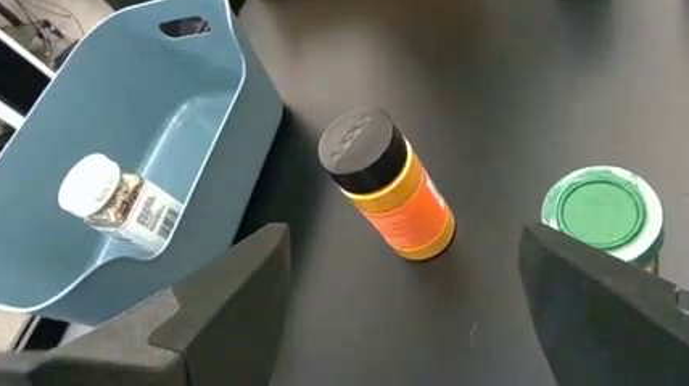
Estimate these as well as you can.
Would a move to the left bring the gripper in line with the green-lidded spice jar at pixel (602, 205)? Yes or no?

No.

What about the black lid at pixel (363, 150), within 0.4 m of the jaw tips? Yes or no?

Yes.

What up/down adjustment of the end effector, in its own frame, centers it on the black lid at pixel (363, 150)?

0.036 m down.

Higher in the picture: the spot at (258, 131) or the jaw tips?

The spot at (258, 131).

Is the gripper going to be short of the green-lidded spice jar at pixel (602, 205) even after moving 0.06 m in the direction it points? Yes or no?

Yes.

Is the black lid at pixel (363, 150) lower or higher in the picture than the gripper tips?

Higher.

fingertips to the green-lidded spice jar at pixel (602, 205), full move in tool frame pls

0.086 m right / 0.034 m down / 0.090 m forward.

